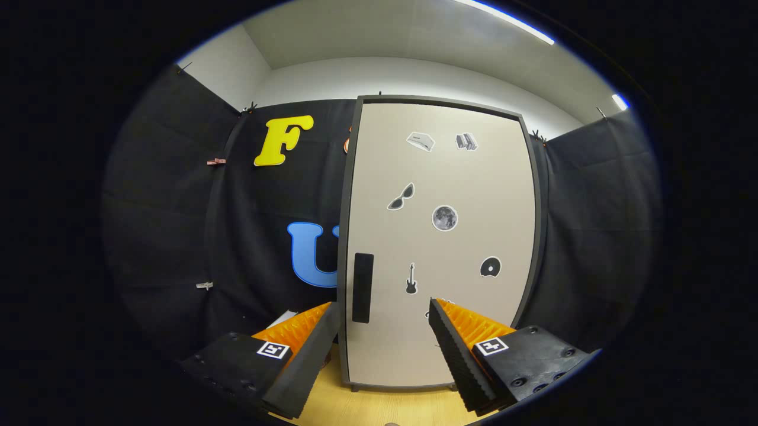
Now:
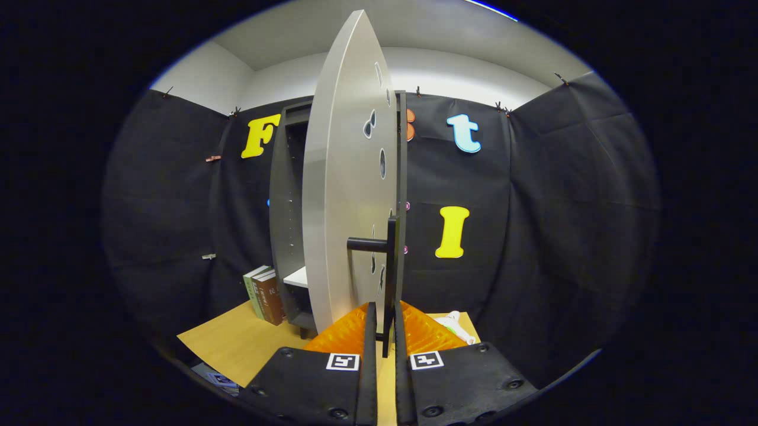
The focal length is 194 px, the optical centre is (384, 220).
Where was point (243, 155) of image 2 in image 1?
[256, 162]
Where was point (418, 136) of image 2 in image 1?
hidden
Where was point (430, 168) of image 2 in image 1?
hidden
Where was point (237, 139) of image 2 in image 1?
[250, 142]
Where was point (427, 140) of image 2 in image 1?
hidden
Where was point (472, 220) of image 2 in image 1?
hidden
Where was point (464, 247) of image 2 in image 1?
hidden
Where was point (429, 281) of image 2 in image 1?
hidden
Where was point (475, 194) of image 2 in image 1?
hidden
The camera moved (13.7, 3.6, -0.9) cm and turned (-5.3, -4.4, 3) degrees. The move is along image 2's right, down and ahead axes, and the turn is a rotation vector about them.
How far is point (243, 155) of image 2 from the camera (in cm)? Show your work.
Match in image 1: (256, 162)
Lens distortion: too large to triangulate
Estimated depth ≈ 61.8 cm
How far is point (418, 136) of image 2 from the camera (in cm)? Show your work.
Match in image 1: hidden, so can't triangulate
Estimated depth ≈ 58.4 cm
